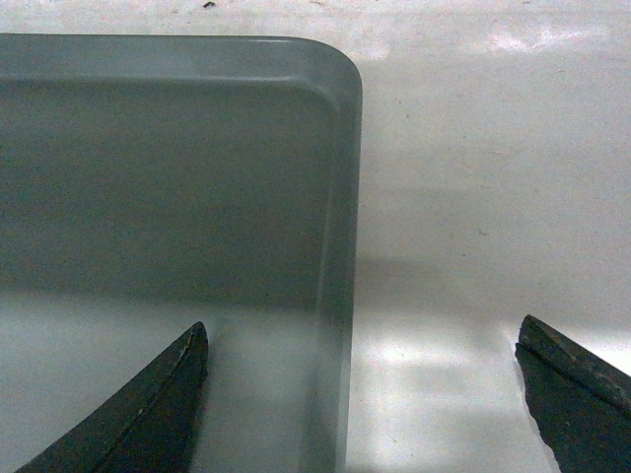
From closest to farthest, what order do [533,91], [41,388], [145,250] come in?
1. [41,388]
2. [145,250]
3. [533,91]

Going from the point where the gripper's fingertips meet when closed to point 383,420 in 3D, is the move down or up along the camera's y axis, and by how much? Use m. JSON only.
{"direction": "down", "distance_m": 0.020}

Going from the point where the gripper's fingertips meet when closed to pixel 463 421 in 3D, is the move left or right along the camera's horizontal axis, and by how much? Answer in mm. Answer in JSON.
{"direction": "right", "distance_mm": 26}

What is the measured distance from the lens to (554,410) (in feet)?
0.274

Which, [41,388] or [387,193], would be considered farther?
[387,193]

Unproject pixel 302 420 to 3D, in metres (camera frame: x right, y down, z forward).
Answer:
(-0.005, 0.042, 0.094)

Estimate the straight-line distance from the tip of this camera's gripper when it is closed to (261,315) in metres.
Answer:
0.027

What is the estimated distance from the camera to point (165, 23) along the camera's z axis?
0.200 metres

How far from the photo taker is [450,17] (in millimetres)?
193

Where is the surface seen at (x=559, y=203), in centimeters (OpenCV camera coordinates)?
(8.0, -1.4, 13.1)

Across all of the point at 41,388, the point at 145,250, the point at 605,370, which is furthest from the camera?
the point at 145,250

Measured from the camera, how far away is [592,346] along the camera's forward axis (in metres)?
0.106

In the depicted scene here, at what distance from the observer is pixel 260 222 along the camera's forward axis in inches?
5.03

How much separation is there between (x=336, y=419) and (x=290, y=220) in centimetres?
6.2

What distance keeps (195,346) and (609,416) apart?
0.082 meters

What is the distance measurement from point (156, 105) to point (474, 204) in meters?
0.133

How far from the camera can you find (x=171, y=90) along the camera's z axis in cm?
16.9

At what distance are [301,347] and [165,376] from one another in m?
0.036

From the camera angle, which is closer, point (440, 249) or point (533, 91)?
point (440, 249)

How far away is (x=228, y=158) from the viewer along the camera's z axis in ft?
0.478

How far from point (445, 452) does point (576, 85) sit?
0.506ft

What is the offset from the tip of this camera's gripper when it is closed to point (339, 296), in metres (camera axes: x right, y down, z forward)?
(-0.004, -0.009, 0.006)

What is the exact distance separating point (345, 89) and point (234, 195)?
0.061 m

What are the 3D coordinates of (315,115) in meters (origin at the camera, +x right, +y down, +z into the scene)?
(-0.003, -0.051, 0.154)

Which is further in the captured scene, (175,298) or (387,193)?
(387,193)

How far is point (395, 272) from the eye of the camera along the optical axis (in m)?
0.118

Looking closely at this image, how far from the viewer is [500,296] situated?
0.370 feet
